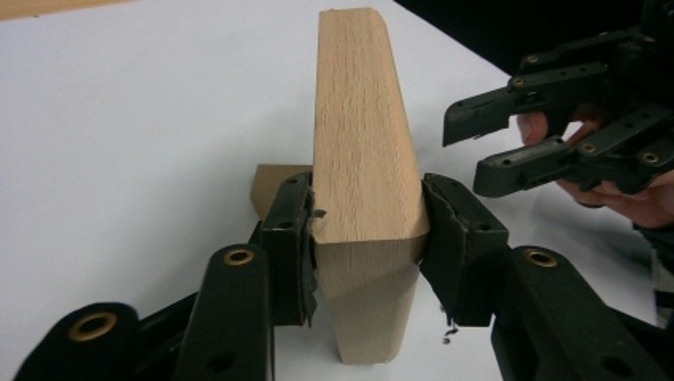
Input: Which is closest to the camera between the point at (110, 123) and the point at (382, 229)?
A. the point at (382, 229) B. the point at (110, 123)
Output: A. the point at (382, 229)
Input: Which is closest to the camera between the point at (442, 38) and the point at (328, 357)?
A. the point at (328, 357) B. the point at (442, 38)
Output: A. the point at (328, 357)
Input: Which is closest to the camera between the point at (81, 126) and the point at (474, 242)?
A. the point at (81, 126) B. the point at (474, 242)
Output: B. the point at (474, 242)
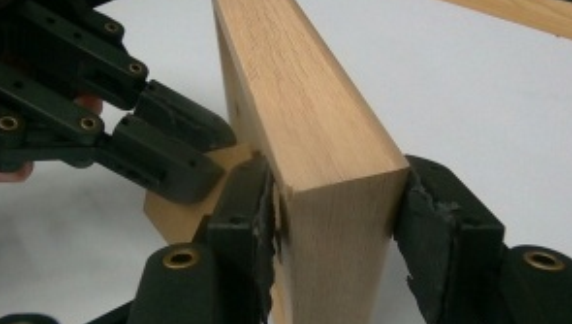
Input: Which is closest to the camera between the point at (565, 247) and the point at (472, 249)?
A. the point at (565, 247) B. the point at (472, 249)
Output: B. the point at (472, 249)
Input: Which is closest to the camera between the point at (512, 233) and the point at (159, 117)?
A. the point at (159, 117) B. the point at (512, 233)
Output: A. the point at (159, 117)
Input: Which is closest to the camera between the point at (57, 154) and the point at (423, 6)?
A. the point at (423, 6) B. the point at (57, 154)
Output: B. the point at (57, 154)
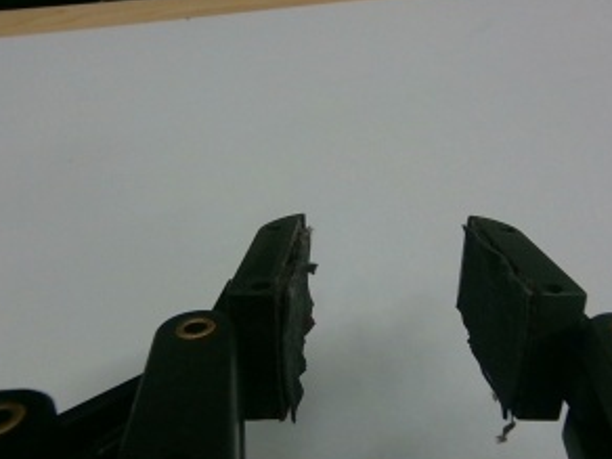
Input: Which is closest to the camera between the point at (86, 436) and the point at (399, 30)?
A. the point at (399, 30) B. the point at (86, 436)
Output: B. the point at (86, 436)
Input: Which is closest to the camera between the point at (592, 409) and the point at (166, 28)?
A. the point at (166, 28) B. the point at (592, 409)
Output: B. the point at (592, 409)
Input: Which is closest to the camera between the point at (254, 187) and the point at (233, 112)?
A. the point at (233, 112) B. the point at (254, 187)
Output: B. the point at (254, 187)
